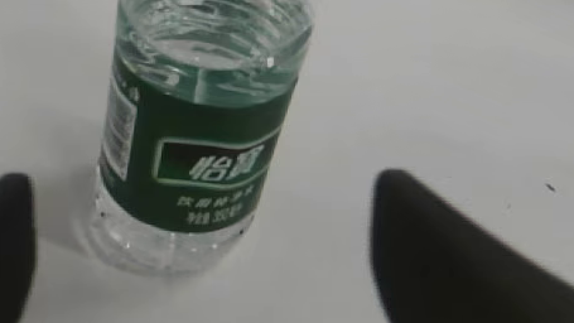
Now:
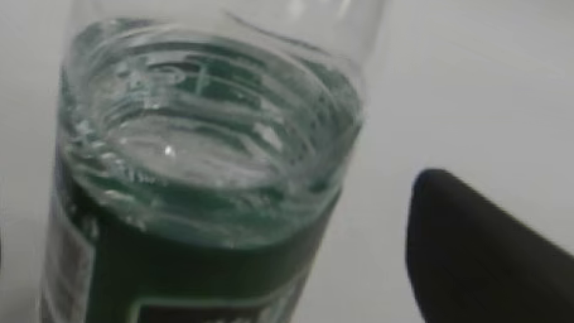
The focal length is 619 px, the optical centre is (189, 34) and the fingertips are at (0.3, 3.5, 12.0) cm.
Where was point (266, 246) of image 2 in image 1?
[241, 108]
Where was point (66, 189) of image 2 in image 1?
[119, 74]
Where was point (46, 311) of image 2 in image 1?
[104, 159]
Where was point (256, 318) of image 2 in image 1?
[236, 159]
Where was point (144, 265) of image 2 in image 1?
[166, 115]
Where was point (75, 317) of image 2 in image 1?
[123, 156]
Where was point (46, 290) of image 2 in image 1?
[104, 147]
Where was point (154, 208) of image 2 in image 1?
[174, 80]
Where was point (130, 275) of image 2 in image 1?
[158, 122]
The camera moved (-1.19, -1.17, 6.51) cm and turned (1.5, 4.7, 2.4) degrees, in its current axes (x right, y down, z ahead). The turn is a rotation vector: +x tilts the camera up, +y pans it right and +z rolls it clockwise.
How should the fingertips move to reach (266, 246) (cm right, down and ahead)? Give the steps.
In image 1: (241, 108)
Lens distortion: small
Corrected for the turn = (241, 108) rotated by (-1.5, -4.7, -2.4) degrees = (194, 123)
Disparity in y = 123 − 246 = -123 px
Pixels from centre = 123 − 34 = 89 px
Depth = (focal length × move down − pixels from centre × move ahead) ÷ disparity = (619 × (-1.17) − 89 × 6.51) ÷ (-123) = (-724.23 − 579.39) ÷ (-123) = -1303.62 ÷ (-123) = 10.6 cm
Right of the camera = (x − centre x) × depth ÷ focal length = (266 − 189) × 10.6 ÷ 619 = 1.3 cm
Down from the camera = (y − centre y) × depth ÷ focal length = (246 − 34) × 10.6 ÷ 619 = 3.6 cm
From the fingertips = (right, down, depth) − fingertips = (1.3, 3.6, 10.6) − (0.3, 3.5, 12.0) = (1.0, 0.1, -1.4) cm
Between the fingers? yes
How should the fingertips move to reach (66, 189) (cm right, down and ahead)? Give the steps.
In image 1: (119, 74)
Lens distortion: small
Corrected for the turn = (119, 74) rotated by (-1.5, -4.7, -2.4) degrees = (69, 95)
Disparity in y = 95 − 189 = -94 px
Pixels from centre = 95 − 34 = 61 px
Depth = (focal length × move down − pixels from centre × move ahead) ÷ disparity = (619 × (-1.17) − 61 × 6.51) ÷ (-94) = (-724.23 − 397.11) ÷ (-94) = -1121.34 ÷ (-94) = 11.9 cm
Right of the camera = (x − centre x) × depth ÷ focal length = (66 − 189) × 11.9 ÷ 619 = -2.4 cm
Down from the camera = (y − centre y) × depth ÷ focal length = (189 − 34) × 11.9 ÷ 619 = 3.0 cm
From the fingertips = (right, down, depth) − fingertips = (-2.4, 3.0, 11.9) − (0.3, 3.5, 12.0) = (-2.7, -0.5, -0.1) cm
Between the fingers? maybe
